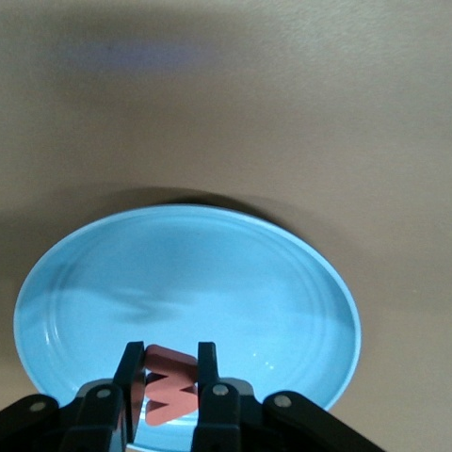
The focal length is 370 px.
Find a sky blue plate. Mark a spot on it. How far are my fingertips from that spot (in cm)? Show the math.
Where the fingertips would meet: pixel (171, 360), depth: about 16.4 cm
Sky blue plate: pixel (172, 277), depth: about 20.4 cm
Forward = object depth - fingertip depth = 20.4 - 16.4 = 4.0 cm
Right of the fingertips: about -0.2 cm
Down from the fingertips: about -3.2 cm
Straight-line distance = sqrt(forward^2 + right^2 + down^2) = sqrt(4.0^2 + (-0.2)^2 + (-3.2)^2) = 5.1 cm
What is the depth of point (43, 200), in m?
0.191
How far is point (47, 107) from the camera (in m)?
0.169
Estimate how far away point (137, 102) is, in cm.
16.7
